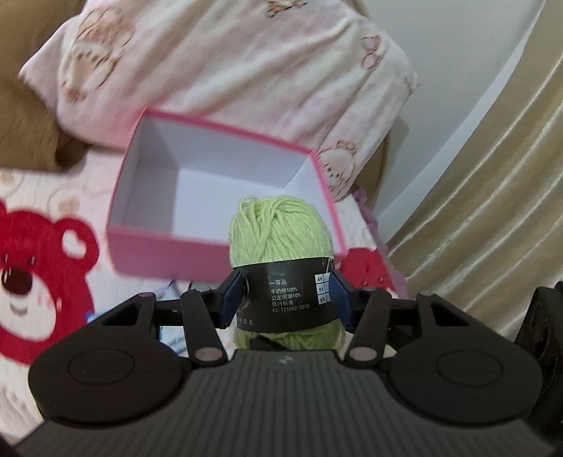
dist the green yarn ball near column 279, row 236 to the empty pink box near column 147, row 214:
26.6 cm
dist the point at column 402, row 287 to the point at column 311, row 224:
43.0 cm
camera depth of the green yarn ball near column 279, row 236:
15.9 cm
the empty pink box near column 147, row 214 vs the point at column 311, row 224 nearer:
the point at column 311, row 224
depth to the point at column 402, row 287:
50.3 cm
